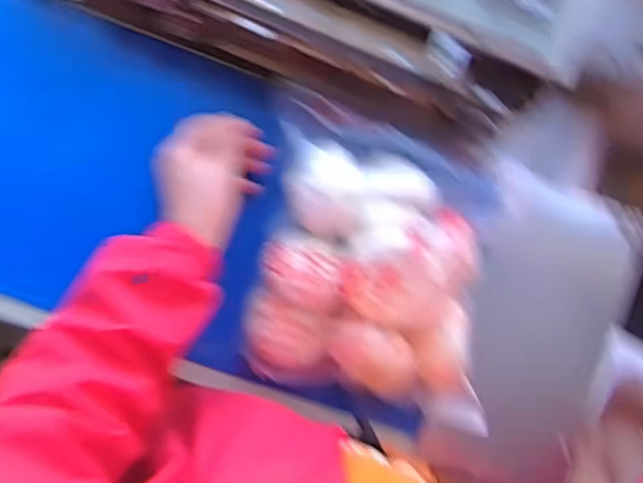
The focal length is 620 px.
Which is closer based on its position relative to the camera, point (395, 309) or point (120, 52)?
point (395, 309)

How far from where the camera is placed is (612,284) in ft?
2.072

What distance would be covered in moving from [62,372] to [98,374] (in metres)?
0.024

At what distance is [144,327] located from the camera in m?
0.475

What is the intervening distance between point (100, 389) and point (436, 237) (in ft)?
0.953

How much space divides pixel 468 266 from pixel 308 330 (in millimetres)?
153

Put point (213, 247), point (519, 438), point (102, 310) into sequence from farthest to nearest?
1. point (519, 438)
2. point (213, 247)
3. point (102, 310)

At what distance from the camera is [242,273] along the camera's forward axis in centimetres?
57.4

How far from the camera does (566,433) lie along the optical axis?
61.5 cm

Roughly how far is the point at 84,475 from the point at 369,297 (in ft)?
0.821

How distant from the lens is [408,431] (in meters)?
0.595

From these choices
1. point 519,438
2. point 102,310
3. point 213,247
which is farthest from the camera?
point 519,438

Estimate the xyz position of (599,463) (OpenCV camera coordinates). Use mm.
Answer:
(421, 337, 937)

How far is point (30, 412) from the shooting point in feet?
1.353

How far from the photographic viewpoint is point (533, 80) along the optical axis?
534 millimetres

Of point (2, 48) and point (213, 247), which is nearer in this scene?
point (213, 247)

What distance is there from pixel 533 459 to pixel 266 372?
0.284m

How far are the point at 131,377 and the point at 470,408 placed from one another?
293mm

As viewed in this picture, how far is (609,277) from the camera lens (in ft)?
2.071

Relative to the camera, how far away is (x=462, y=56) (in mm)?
521

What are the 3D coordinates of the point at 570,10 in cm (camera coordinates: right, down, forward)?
(21.7, -20.0, 53.8)

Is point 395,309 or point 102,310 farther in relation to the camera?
point 395,309

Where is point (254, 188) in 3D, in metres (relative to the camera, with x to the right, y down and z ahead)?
(-0.061, -0.048, 0.565)
